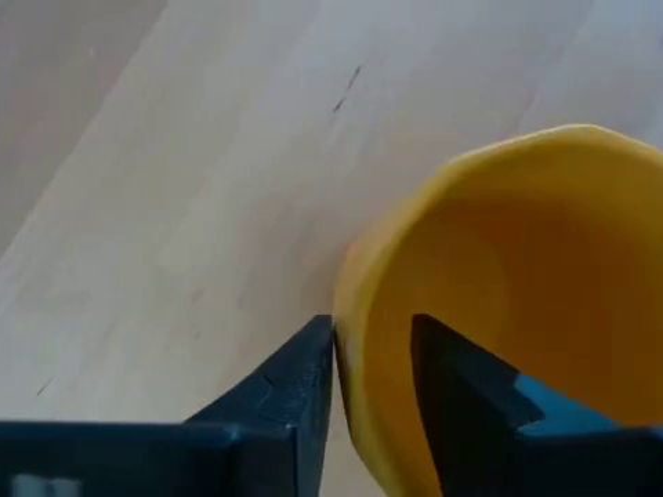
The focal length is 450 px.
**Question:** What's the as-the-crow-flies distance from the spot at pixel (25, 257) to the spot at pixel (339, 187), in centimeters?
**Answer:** Straight line: 12.0 cm.

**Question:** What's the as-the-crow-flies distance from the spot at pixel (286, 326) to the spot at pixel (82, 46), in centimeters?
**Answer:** Straight line: 12.9 cm.

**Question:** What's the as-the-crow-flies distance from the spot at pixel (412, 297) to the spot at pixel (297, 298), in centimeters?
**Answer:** Straight line: 4.4 cm.

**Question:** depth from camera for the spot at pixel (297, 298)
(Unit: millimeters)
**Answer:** Approximately 174 mm.

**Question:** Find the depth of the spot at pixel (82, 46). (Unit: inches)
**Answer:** The spot at pixel (82, 46) sits about 6.5 in away.

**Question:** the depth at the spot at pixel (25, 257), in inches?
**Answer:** Around 6.4 in.

